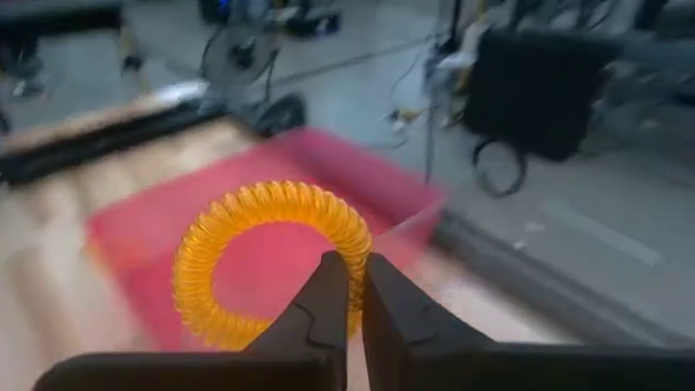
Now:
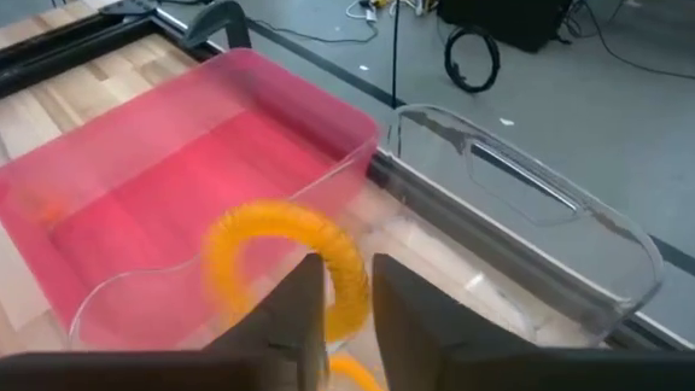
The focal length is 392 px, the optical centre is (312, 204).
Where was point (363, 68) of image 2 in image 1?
hidden
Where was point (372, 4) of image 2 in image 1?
[401, 115]
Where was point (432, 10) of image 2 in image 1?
[457, 122]
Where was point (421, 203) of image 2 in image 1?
[483, 266]
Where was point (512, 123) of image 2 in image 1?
[544, 227]
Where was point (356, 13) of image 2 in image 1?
[388, 123]
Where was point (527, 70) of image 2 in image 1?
[554, 176]
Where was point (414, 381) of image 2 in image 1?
on the gripper
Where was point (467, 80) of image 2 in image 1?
[494, 185]
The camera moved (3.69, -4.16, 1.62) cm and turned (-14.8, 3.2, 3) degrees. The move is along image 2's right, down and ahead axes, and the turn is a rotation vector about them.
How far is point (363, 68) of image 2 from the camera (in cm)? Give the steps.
Same point in image 1: hidden, so can't triangulate
Estimated depth ≈ 195.2 cm
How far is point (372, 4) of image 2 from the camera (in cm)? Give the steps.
Same point in image 1: (401, 115)
Lens distortion: small
Corrected for the turn = (401, 115) rotated by (14.8, -3.2, -3) degrees = (378, -4)
Shift in y = -4 - 4 = -8 px, too small to triangulate
Estimated depth ≈ 235.1 cm
